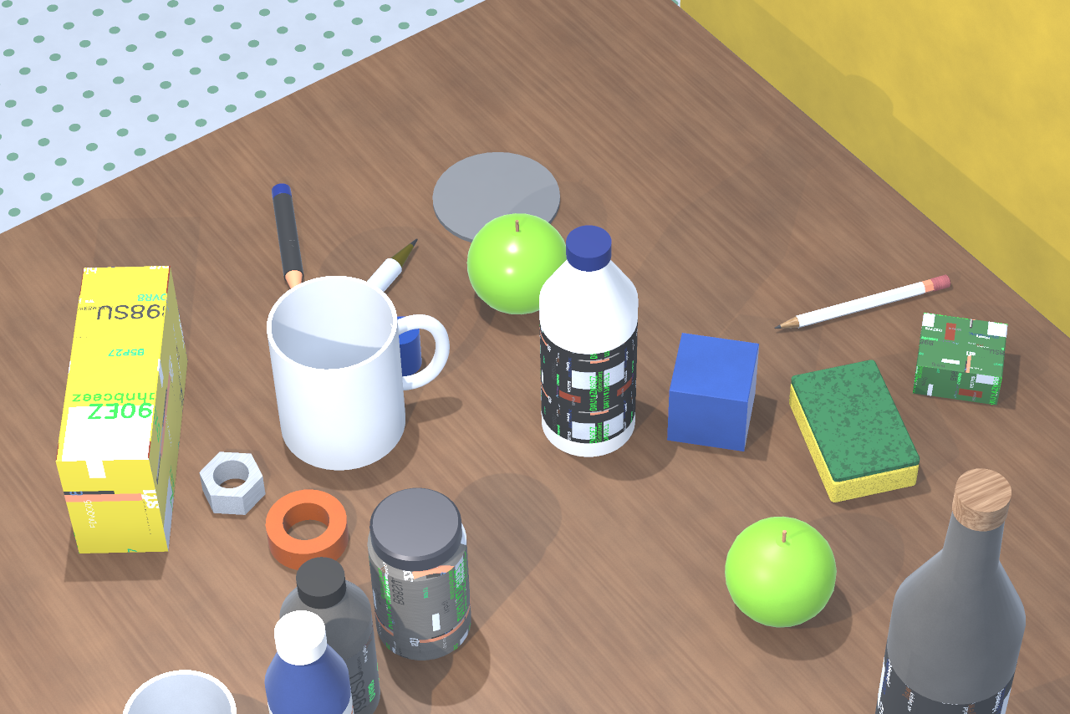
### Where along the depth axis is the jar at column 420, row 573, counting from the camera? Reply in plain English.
Maybe 1.55 meters.

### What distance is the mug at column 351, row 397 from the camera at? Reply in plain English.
Its depth is about 1.67 meters.

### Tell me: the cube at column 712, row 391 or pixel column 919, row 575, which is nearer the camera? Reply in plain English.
That would be pixel column 919, row 575.

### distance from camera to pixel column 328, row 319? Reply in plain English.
Looks like 1.74 meters.

